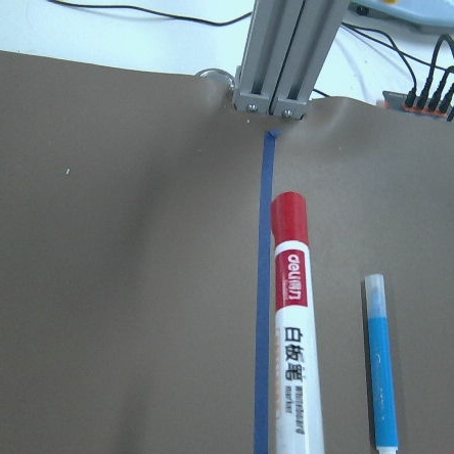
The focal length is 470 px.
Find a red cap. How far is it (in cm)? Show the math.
Position in the image: (288, 212)
Opposite edges: (271, 219), (305, 217)
Apparent size = √((305 − 271)² + (219 − 217)²) = 34 px
Physical size ≈ 1.6 cm
Distance from the camera = focal length × physical size ÷ apparent size = 470 × 1.6 ÷ 34 = 22.1 cm
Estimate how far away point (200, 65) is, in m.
0.583
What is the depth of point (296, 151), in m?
0.429
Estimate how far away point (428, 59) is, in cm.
66.5
